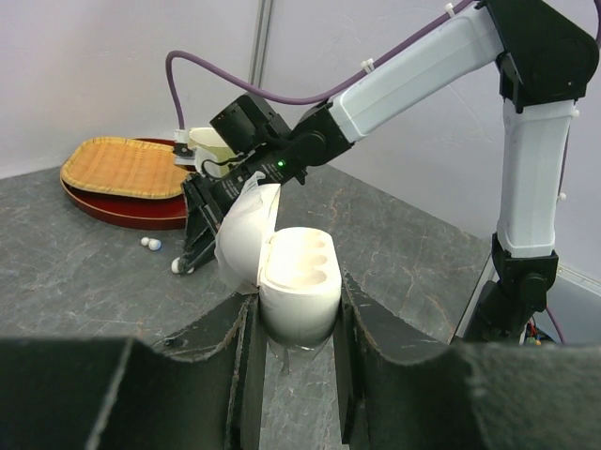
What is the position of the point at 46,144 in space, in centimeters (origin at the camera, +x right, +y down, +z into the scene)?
(-47.1, -14.9, 66.0)

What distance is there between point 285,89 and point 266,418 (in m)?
0.827

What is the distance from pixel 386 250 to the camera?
0.666 meters

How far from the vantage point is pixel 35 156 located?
2.138ft

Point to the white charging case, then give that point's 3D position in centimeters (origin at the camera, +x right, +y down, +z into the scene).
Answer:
(299, 282), at (-0.2, 1.6, 10.6)

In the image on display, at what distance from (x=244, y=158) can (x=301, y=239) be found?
0.363 meters

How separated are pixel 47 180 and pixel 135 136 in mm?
230

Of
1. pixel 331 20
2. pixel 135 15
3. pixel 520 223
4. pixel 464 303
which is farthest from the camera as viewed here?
pixel 331 20

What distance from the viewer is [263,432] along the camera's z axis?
356mm

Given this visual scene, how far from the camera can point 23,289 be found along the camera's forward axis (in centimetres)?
43.0

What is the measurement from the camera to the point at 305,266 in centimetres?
11.4

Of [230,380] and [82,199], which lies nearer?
[230,380]

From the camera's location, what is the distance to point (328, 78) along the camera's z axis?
0.898 metres

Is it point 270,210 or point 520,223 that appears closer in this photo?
point 270,210

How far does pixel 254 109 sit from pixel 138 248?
265 mm

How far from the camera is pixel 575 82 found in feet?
1.135

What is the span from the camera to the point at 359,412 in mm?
73

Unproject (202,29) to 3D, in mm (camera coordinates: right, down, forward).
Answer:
(-230, -440, 812)
